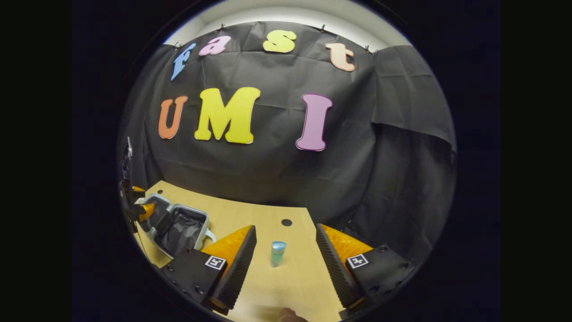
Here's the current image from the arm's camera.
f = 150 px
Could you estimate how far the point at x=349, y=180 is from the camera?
It's roughly 840 mm from the lens.
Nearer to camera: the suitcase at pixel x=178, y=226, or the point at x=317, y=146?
The suitcase at pixel x=178, y=226, by the look of it.
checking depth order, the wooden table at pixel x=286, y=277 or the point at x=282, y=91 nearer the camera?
The wooden table at pixel x=286, y=277 sits closer.
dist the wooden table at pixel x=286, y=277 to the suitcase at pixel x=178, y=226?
~491 mm
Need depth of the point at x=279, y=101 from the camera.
The point at x=279, y=101 sits about 643 mm away.
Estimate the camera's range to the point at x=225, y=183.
786 mm or so.
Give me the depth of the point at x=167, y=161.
Roughly 731 mm from the viewpoint.
